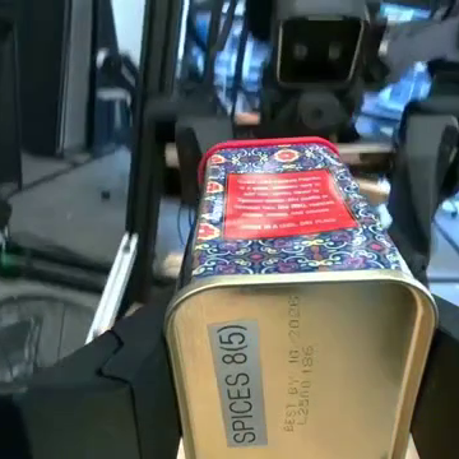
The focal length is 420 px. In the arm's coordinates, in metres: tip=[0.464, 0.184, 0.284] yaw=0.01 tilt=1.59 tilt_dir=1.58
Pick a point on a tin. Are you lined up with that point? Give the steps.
Tin: at (301, 313)
Spot straight below the gripper: (294, 297)
Gap right in the picture ≈ -0.004 m
Gap up in the picture ≈ -0.032 m
Picture right, in the arm's axes = (cos(yaw), sin(yaw)) = (cos(0.01), sin(0.01)) = (1.000, 0.010)
Picture up, in the arm's axes = (-sin(yaw), cos(yaw)) = (-0.010, 1.000)
Move = gap right · picture right + gap up · picture up = -0.004 · (1.000, 0.010) + (-0.032) · (-0.010, 1.000) = (-0.004, -0.032) m
New position = tip + move = (0.464, 0.184) + (-0.004, -0.032) = (0.460, 0.152) m
Distance to move = √((-0.004)² + (-0.032)²) = 0.032 m
Lined up (within 0.02 m)? 0.032 ≥ 0.02, so no
